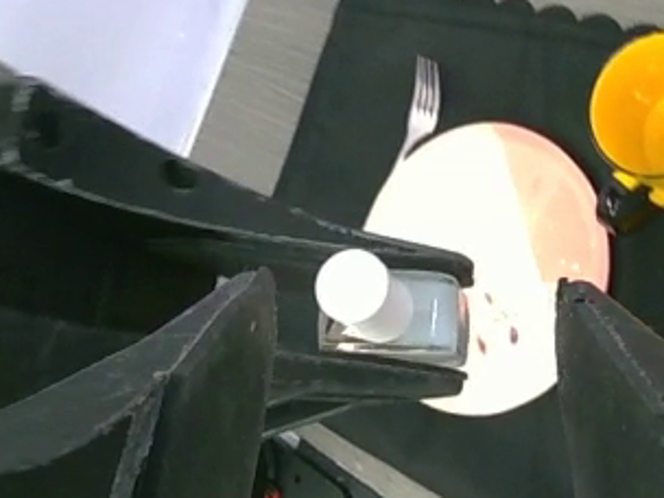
The camera sees point [507, 46] at a depth of 25.0 inches.
The camera sees point [46, 188] at a depth of 7.5 inches.
The camera sees point [588, 263] at a depth of 22.0 inches.
The camera sees point [407, 53] at a depth of 27.5 inches.
The camera sees point [110, 42] at a depth of 33.5 inches.
